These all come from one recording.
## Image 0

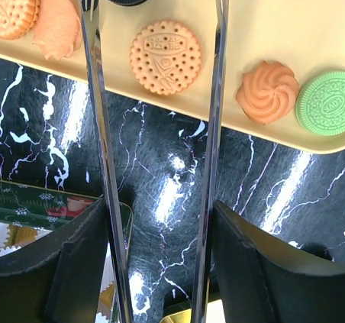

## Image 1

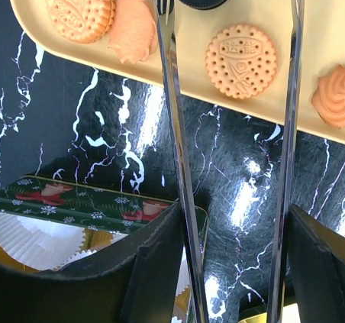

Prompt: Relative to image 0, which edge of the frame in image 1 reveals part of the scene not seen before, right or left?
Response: Left

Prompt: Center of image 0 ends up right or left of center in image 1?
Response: Right

